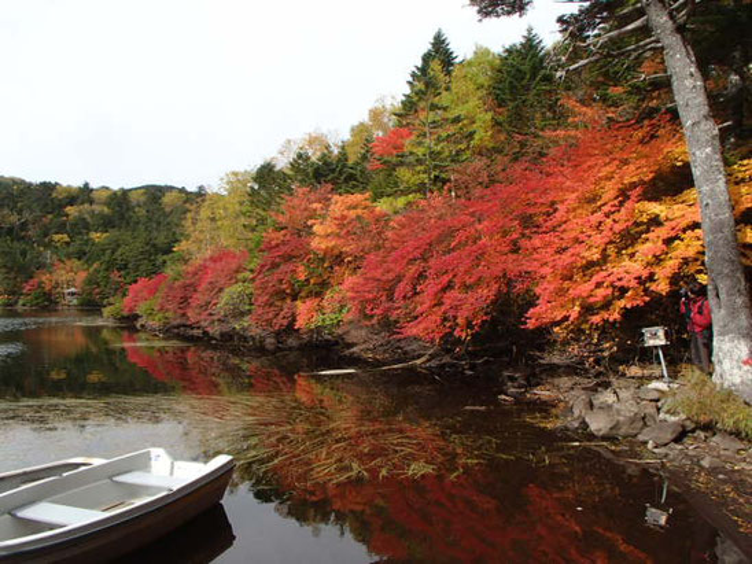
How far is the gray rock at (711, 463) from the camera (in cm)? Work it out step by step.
Edge pixels: (699, 462), (723, 463)
Physical size ≈ 32.6 cm
Size in pixels = √((723 − 699)² + (463 − 462)²) = 24 px
Focal length ≈ 480 px
Distance = focal length × physical size / size in pixels = 480 × 32.6 / 24 = 652.0 cm
